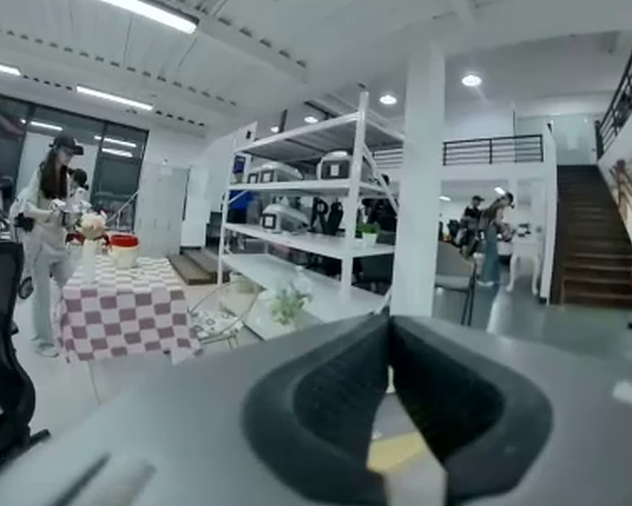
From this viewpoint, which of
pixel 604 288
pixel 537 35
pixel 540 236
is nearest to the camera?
pixel 537 35

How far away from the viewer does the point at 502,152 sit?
544.3cm

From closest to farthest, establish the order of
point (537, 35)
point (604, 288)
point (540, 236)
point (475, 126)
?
point (537, 35) < point (604, 288) < point (540, 236) < point (475, 126)

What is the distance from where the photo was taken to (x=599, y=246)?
7.731 ft

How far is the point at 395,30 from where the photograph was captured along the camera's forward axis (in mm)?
1590

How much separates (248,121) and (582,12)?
4.574 meters

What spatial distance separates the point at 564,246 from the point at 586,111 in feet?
19.349

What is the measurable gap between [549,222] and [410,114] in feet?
8.043

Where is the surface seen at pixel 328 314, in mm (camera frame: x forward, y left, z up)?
(1686, -74, -403)

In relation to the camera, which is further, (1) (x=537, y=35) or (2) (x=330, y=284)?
(2) (x=330, y=284)

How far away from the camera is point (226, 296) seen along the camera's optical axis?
3242 millimetres

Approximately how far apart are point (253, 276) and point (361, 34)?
2.482 m

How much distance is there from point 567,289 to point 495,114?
19.657 feet

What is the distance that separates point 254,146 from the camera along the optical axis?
242.7 cm

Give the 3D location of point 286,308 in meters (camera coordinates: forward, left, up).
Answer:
(0.878, 0.099, -0.184)

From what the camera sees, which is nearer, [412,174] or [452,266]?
[412,174]

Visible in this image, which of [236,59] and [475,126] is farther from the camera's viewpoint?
[475,126]

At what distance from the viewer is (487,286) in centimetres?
331.2

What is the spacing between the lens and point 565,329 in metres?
1.732

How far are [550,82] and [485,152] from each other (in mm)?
2752

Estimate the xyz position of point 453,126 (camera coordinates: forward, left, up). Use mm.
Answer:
(6216, -4128, 3818)

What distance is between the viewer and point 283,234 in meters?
2.206

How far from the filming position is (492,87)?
491.1 centimetres
